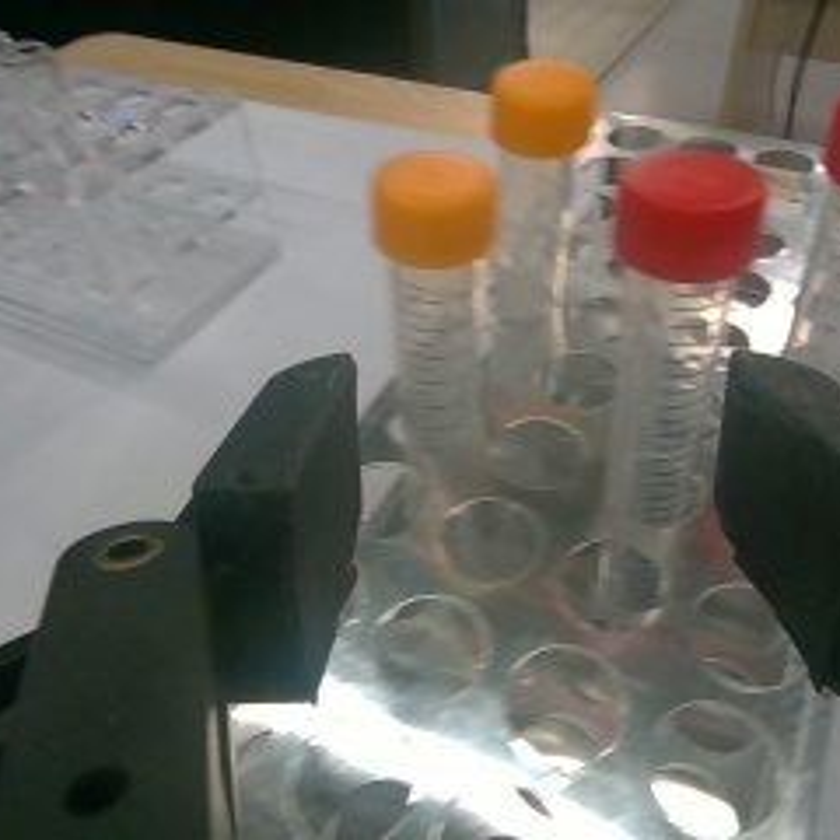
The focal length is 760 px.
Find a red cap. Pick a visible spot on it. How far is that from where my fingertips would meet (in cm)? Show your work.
Where the fingertips would meet: at (545, 464), depth ≈ 11.2 cm
Red cap: at (691, 190), depth ≈ 10.3 cm
Forward = object depth - fingertip depth = 10.3 - 11.2 = -0.9 cm
Right of the fingertips ≈ 1.9 cm
Down from the fingertips ≈ -3.8 cm
Total distance = sqrt(forward^2 + right^2 + down^2) = sqrt((-0.9)^2 + 1.9^2 + (-3.8)^2) = 4.3 cm
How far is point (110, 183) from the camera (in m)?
0.245
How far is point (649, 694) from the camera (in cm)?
11.9
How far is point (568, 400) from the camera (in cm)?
16.4
